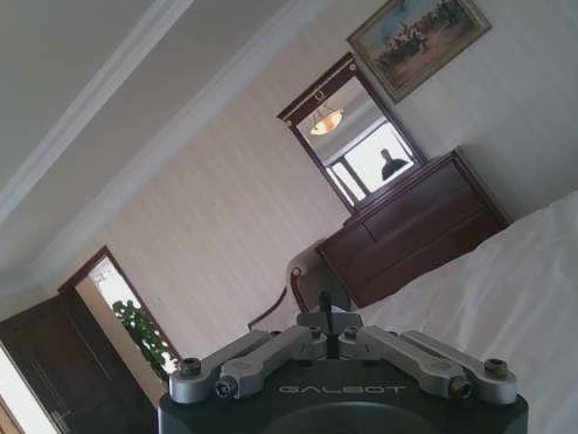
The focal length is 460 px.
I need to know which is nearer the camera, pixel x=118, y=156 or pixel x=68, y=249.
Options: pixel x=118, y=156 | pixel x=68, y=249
pixel x=118, y=156
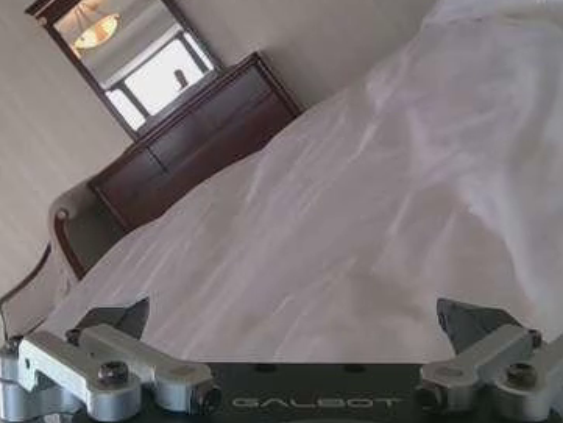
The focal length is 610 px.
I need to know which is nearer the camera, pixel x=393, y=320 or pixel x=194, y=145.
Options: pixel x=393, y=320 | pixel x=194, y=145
pixel x=393, y=320
